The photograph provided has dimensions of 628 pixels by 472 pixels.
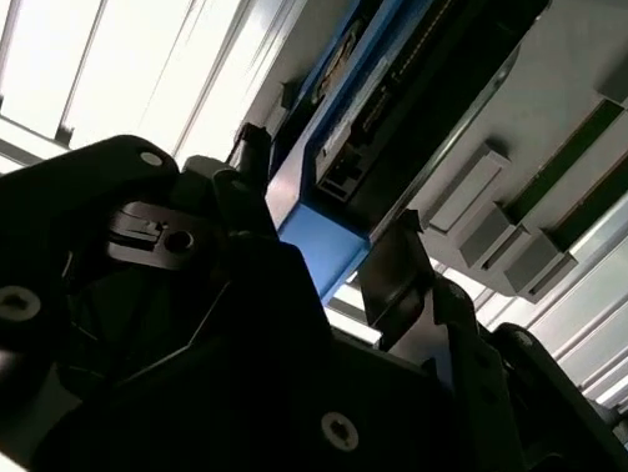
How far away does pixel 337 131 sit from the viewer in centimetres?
12.5

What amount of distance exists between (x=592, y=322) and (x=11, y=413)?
37.0cm

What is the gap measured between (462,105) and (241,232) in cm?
5.6

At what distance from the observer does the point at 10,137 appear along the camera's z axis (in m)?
0.266

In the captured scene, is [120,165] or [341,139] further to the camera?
[341,139]

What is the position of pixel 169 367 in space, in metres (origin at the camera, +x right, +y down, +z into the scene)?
(-0.021, 0.019, 0.070)

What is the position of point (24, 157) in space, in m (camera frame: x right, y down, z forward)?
(-0.166, -0.045, 0.273)

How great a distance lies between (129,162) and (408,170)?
0.206 feet

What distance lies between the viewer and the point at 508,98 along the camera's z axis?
0.834 ft

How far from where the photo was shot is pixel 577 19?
23.6 centimetres

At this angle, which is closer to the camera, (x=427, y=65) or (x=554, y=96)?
(x=427, y=65)

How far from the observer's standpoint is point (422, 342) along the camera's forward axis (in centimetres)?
10.7

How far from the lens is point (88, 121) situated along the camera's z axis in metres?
0.264

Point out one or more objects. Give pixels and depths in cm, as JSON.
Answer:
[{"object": "disk", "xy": [415, 69], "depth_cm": 10.7}]

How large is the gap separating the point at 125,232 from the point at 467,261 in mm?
231

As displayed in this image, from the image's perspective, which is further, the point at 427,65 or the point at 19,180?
the point at 427,65

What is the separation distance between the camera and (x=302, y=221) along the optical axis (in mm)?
120

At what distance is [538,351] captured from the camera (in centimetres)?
11.9
